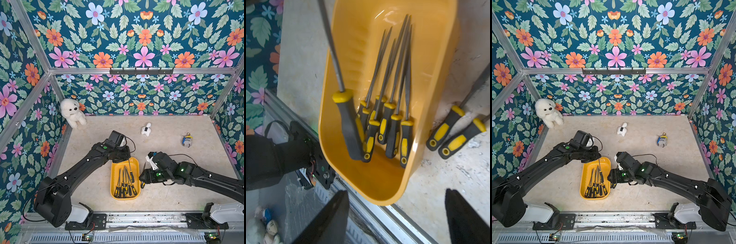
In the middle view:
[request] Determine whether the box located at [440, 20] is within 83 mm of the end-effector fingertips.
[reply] No
